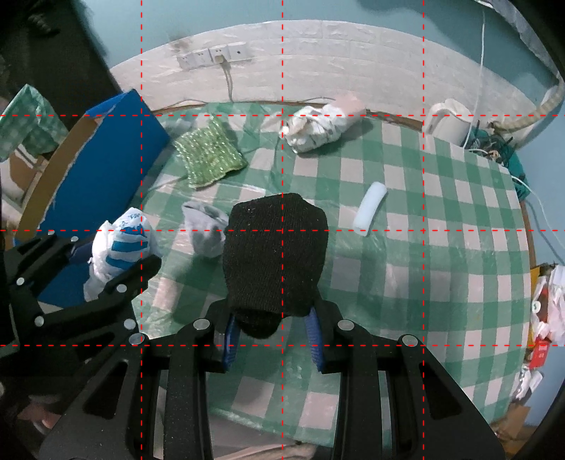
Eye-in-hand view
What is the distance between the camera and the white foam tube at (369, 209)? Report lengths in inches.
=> Approx. 8.9 in
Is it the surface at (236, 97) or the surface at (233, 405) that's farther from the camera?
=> The surface at (236, 97)
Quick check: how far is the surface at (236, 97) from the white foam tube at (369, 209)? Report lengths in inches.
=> Approx. 35.5 in
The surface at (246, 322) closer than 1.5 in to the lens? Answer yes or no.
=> No
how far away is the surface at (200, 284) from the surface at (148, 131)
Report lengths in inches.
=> Approx. 9.1 in
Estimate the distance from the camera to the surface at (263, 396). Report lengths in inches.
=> Approx. 6.1 in
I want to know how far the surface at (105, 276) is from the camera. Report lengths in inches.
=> Approx. 4.7 in
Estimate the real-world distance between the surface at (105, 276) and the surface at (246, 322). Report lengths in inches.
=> Approx. 4.4 in
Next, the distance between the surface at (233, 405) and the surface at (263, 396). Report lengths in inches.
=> Approx. 1.2 in
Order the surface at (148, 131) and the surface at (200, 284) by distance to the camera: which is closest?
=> The surface at (200, 284)
